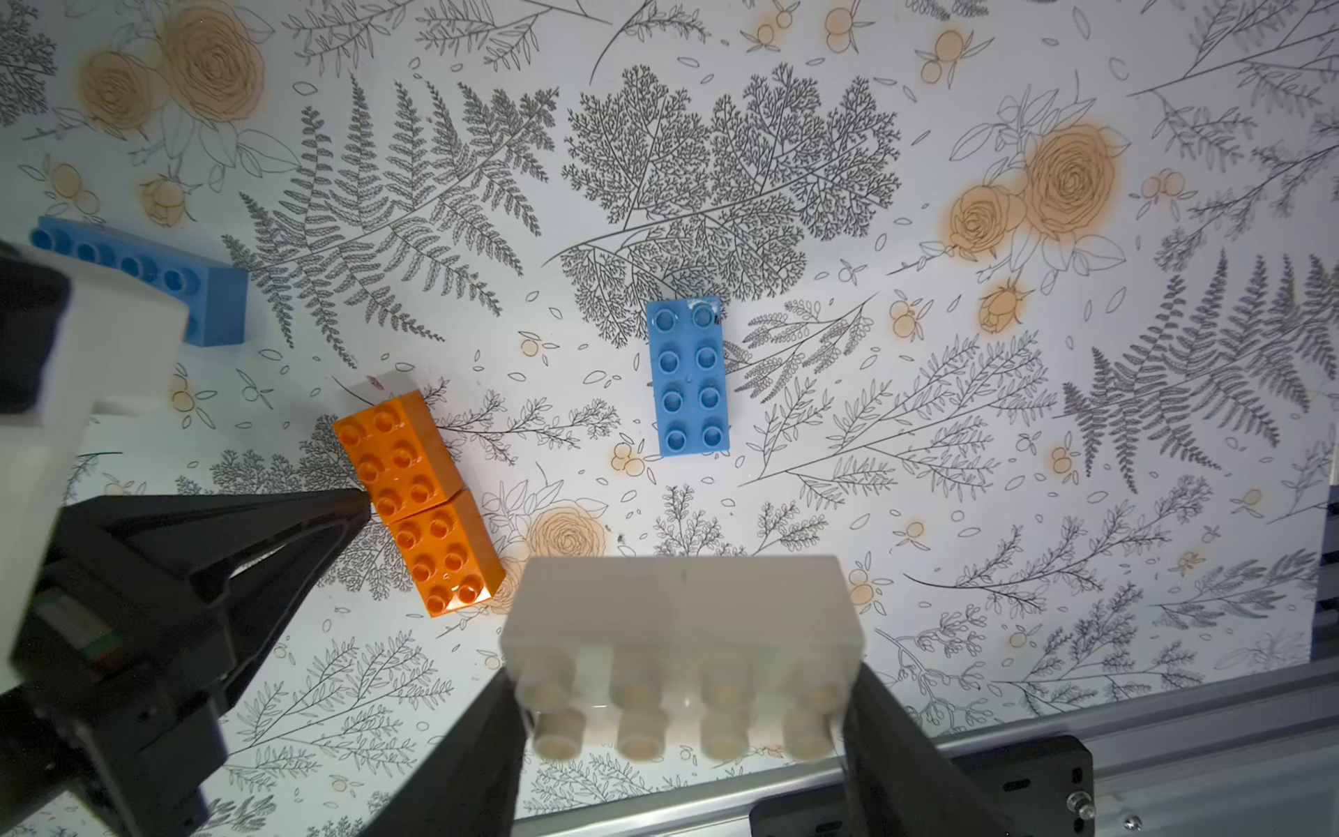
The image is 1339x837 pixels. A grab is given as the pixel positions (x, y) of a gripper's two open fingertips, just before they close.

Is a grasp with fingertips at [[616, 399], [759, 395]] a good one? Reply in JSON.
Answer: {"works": true}

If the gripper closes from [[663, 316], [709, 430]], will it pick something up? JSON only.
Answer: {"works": false, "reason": "too_narrow"}

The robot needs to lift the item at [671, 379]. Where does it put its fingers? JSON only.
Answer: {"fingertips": [[628, 381], [745, 368]]}

